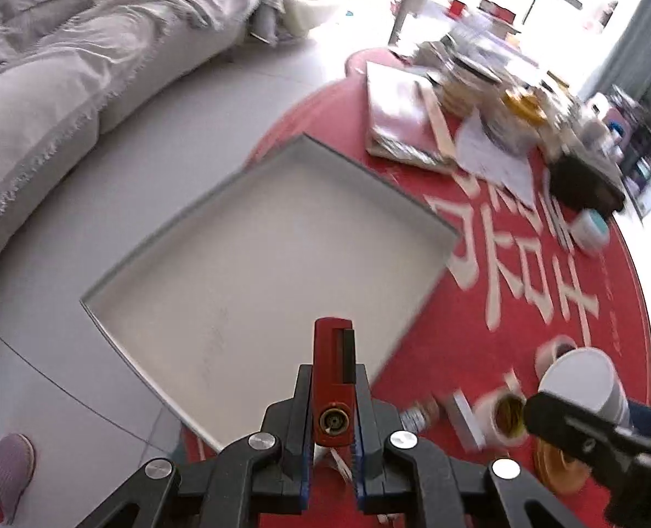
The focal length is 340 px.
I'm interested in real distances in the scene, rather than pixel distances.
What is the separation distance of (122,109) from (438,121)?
897 millimetres

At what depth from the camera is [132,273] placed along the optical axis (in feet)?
0.822

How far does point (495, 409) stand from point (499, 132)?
0.480 meters

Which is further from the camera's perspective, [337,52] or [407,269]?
[337,52]

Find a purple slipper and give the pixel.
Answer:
(12, 471)

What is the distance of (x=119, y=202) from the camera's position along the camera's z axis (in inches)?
33.53

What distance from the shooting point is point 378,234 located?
1.122 ft

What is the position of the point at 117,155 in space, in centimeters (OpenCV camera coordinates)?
(-70.8, -38.6, 95.4)

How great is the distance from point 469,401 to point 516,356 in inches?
3.18

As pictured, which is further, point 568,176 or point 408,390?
point 568,176

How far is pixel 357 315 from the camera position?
0.284 meters

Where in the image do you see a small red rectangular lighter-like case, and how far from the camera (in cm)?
(334, 372), 7.8 cm

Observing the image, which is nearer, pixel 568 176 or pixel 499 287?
pixel 499 287

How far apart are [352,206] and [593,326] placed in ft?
1.173

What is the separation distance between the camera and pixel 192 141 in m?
1.047

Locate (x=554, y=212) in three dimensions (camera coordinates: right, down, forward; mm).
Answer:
(366, -91, 448)

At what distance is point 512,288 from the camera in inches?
13.51

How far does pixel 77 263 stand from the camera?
719 millimetres

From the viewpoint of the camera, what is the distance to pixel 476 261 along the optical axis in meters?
0.354
